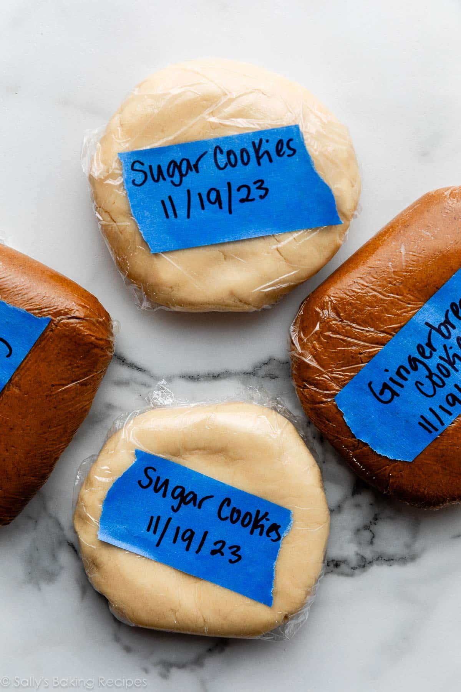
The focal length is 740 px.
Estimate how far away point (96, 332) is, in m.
0.34
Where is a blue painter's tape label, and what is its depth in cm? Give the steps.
Location: (226, 190)
Edges: (128, 196), (325, 183)
Apparent size = √((325 - 128)² + (196 - 183)²) = 197 px
Physical size ≈ 9.3 cm
Depth = focal length × physical size / apparent size = 740 × 9.3 / 197 = 34.9 cm
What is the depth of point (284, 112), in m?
0.34
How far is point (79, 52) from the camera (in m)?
0.37
